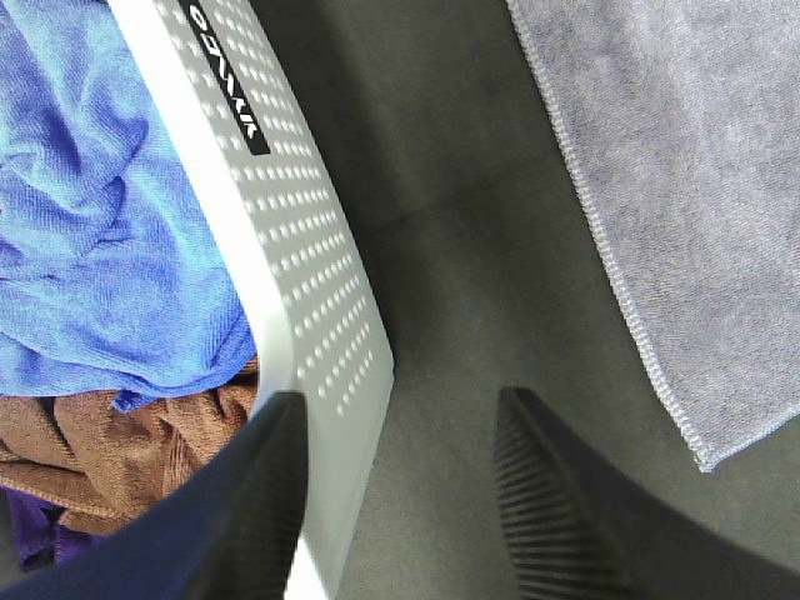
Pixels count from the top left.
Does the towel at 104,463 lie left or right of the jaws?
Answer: left
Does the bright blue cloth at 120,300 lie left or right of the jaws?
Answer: left
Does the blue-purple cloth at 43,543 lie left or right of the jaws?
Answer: left
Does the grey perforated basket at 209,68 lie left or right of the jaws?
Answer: left
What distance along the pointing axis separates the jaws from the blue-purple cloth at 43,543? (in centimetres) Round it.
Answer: 15 cm
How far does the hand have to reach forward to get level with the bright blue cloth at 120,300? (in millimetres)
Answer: 150 mm
